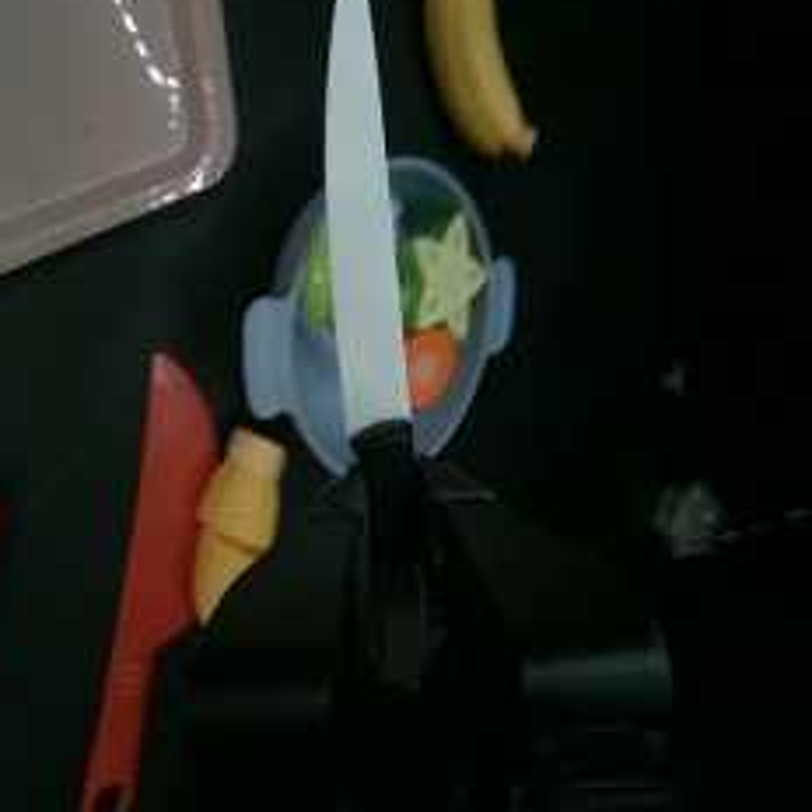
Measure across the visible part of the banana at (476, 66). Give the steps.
True span ≈ 3.4 cm
Edges: (436, 77), (500, 60)
Span in pixels = sqrt((500 - 436)^2 + (77 - 60)^2) = 66 px
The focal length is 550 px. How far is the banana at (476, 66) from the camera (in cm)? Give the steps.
Distance from the camera = focal length * true span / span in pixels = 550 * 3.4 / 66 = 28.3 cm
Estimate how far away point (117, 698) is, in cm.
28.2
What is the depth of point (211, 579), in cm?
26.9
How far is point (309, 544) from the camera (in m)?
0.098
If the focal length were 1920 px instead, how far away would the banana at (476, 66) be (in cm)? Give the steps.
Distance from the camera = focal length * true span / span in pixels = 1920 * 3.4 / 66 = 98.9 cm
